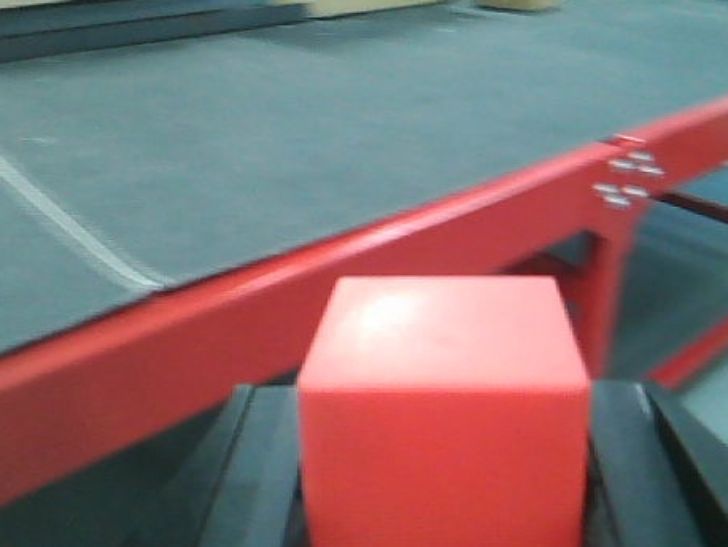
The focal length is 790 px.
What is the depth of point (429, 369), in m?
0.092
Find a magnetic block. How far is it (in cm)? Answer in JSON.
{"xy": [444, 449], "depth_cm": 9.4}
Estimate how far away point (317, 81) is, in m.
1.227
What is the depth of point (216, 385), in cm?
62.9
